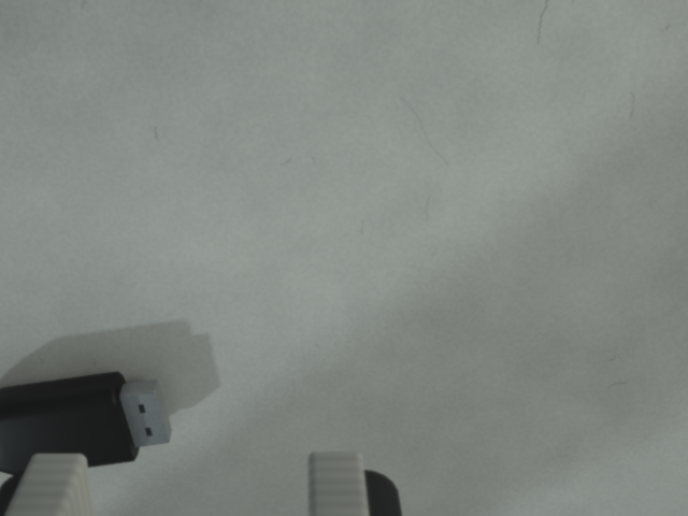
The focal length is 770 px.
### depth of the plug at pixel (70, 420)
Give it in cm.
Approximately 16.6 cm.

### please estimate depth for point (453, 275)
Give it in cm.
Approximately 17.0 cm.

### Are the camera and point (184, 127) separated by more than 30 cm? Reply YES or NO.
NO

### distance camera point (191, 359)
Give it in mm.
I'd estimate 174 mm.

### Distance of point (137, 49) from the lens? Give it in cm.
It's roughly 14.3 cm from the lens.

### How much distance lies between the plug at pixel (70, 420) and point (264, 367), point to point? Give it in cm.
They're about 4.4 cm apart.

